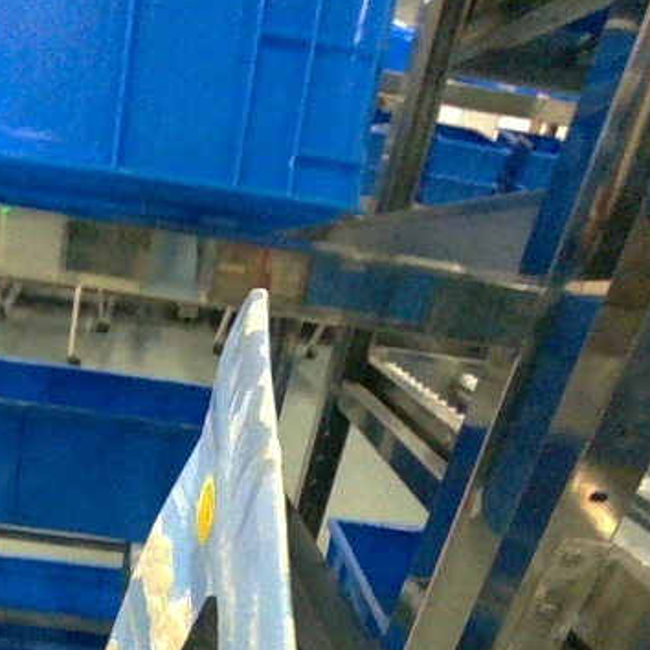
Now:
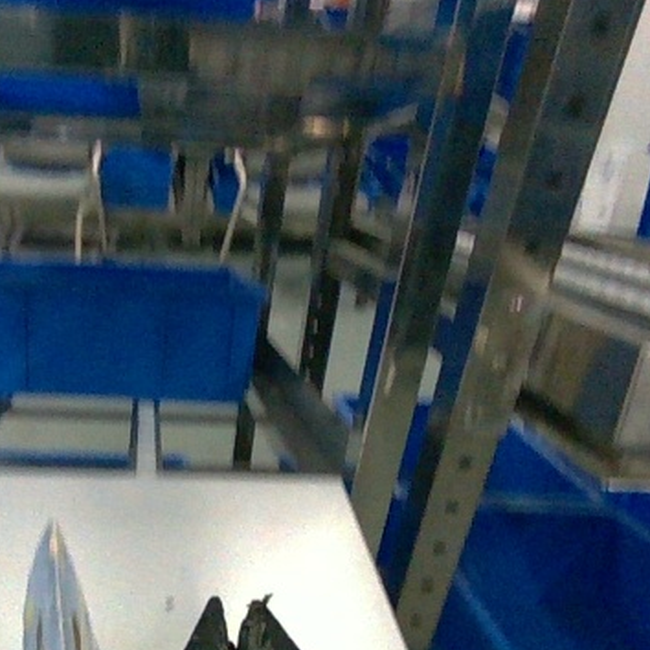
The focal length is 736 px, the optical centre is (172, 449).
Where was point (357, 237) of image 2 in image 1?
[371, 382]
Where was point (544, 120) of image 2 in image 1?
[629, 371]
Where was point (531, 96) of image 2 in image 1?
[615, 343]
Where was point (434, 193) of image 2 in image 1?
[503, 442]
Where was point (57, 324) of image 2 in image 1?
[53, 453]
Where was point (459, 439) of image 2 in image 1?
out of view
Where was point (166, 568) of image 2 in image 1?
out of view
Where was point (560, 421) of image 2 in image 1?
out of view
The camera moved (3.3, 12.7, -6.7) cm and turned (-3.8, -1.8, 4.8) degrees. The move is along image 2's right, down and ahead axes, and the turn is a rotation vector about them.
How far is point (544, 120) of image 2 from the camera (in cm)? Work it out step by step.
In image 1: (629, 371)
Lens distortion: small
With the camera's turn undone = (629, 371) rotated by (3.8, 1.8, -4.8) degrees = (657, 279)
Parallax in y = 279 - 120 = 159 px
Pixels from centre = 279 - 449 = -170 px
Depth = (focal length · move down - pixels from centre · move ahead) / parallax = (736 · 12.7 - (-170) · (-6.7)) / 159 = (9347.2 - 1139) / 159 = 8208.2 / 159 = 51.6 cm
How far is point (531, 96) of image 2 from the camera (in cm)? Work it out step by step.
In image 1: (615, 343)
Lens distortion: small
With the camera's turn undone = (615, 343) rotated by (3.8, 1.8, -4.8) degrees = (641, 251)
Parallax in y = 251 - 96 = 155 px
Pixels from centre = 251 - 449 = -198 px
Depth = (focal length · move down - pixels from centre · move ahead) / parallax = (736 · 12.7 - (-198) · (-6.7)) / 155 = (9347.2 - 1326.6) / 155 = 8020.6 / 155 = 51.7 cm
